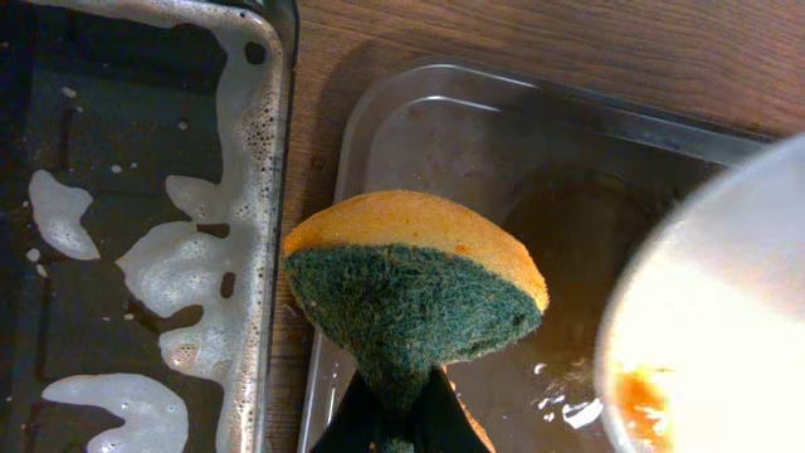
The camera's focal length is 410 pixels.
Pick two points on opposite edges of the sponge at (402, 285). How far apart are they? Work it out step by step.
Physical size ≈ 4.0 cm
Edges: (328, 335), (494, 225)
Apparent size = √((494 - 328)² + (335 - 225)²) = 199 px
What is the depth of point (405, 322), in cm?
7.3
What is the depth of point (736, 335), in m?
0.158
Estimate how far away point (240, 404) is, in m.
0.181
